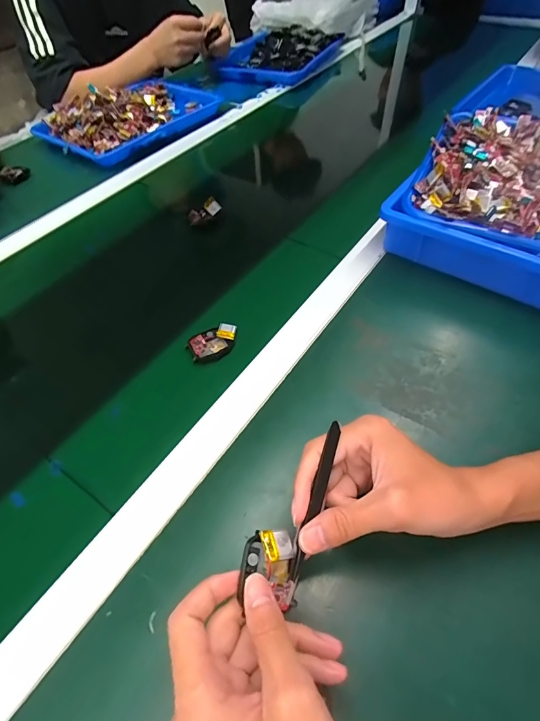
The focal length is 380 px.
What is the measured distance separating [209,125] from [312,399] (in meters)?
0.685

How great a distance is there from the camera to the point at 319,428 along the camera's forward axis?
364 millimetres

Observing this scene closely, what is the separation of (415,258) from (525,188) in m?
0.146

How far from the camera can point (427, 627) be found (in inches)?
10.63

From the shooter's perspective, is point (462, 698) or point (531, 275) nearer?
point (462, 698)

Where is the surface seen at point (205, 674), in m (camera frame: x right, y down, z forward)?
(-0.032, 0.155, 0.185)

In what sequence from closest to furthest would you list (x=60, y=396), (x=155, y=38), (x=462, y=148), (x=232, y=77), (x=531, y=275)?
(x=531, y=275)
(x=462, y=148)
(x=155, y=38)
(x=232, y=77)
(x=60, y=396)

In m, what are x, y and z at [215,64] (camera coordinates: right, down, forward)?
(-0.131, -0.709, 0.948)

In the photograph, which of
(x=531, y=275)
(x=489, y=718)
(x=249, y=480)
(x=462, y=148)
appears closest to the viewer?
(x=489, y=718)

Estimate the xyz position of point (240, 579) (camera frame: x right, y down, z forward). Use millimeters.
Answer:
(-19, 139, 239)

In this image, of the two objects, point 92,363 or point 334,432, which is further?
point 92,363

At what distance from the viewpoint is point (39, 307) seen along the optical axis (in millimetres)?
1073

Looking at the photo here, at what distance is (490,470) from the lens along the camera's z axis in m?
0.270

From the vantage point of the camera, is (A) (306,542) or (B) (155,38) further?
(B) (155,38)

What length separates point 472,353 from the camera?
16.70 inches

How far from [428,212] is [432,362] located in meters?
0.190

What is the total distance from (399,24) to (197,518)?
166.5cm

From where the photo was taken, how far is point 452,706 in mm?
242

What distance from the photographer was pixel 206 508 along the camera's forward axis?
0.327m

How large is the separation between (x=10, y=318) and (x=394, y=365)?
103.6 centimetres

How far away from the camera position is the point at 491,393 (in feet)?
1.282

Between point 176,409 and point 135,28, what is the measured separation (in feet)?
4.189

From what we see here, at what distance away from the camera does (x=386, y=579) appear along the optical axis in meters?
0.290
